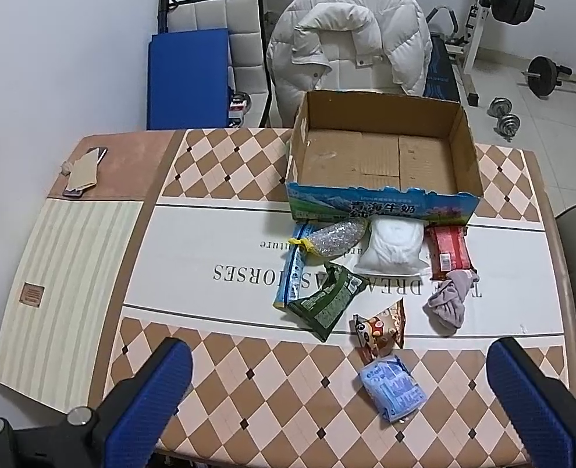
**What distance is the blue tissue pack at (394, 389) from the camera at? Tell me briefly.**
I'd say 45.5 cm.

**Which is more close to camera, the white jacket at (347, 40) or the patterned table at (242, 398)? Tell me briefly.**
Going with the patterned table.

**Please tell me whether pixel (512, 368) or the red packet at (447, 250) is farther from the camera. Tell me briefly.**
Farther: the red packet at (447, 250)

**what depth is the orange snack bag at (379, 328) at
Tell me briefly.**
It's 49.5 cm away.

**How far is the mauve cloth at (449, 302) from me, looking through this camera? Tell me briefly.**
I'd say 52.2 cm.

**What's the distance from my viewpoint to the green packet at (327, 302)? Tell me briefly.**
Around 54.5 cm.

